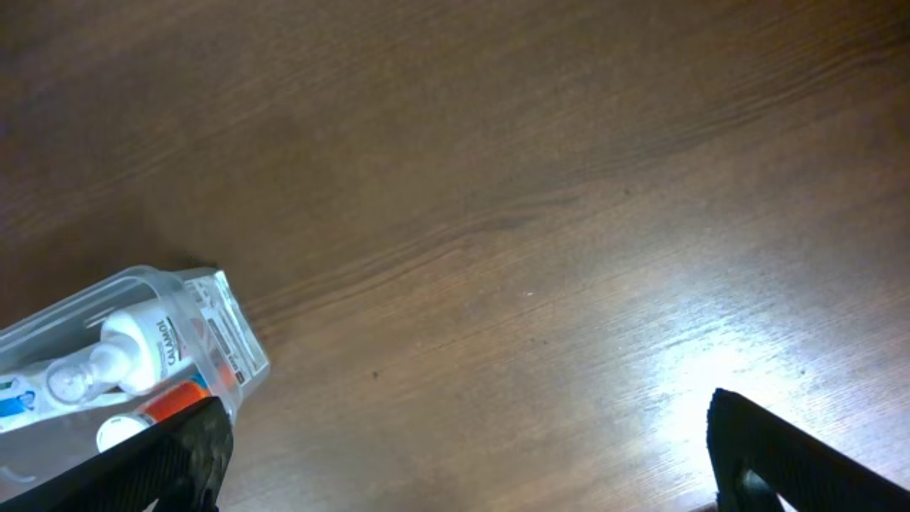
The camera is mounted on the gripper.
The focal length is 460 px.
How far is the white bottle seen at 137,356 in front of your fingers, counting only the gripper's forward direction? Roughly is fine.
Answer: 0.18 m
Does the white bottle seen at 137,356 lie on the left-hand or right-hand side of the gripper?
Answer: left
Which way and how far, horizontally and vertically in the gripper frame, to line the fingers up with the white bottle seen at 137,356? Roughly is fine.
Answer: left 0.21 m and down 0.12 m
